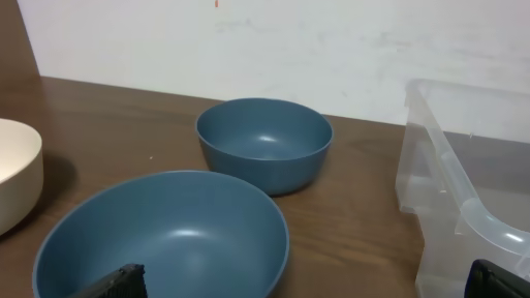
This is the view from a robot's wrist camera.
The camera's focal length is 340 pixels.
### Identify whether the container located at (511,155) is left or right of the gripper in the image.
Right.

### In the photo, does the white bowl located at (4,143) appear to the left of the hand? Return a boolean.
True

### If the hand keeps moving straight where it points, how far until the fingertips are level with the container located at (511,155)?
About 31.0 cm.

### How deep is the white bowl located at (4,143) relative to the fingertips, in the gripper's pointing direction?
About 24.8 cm.

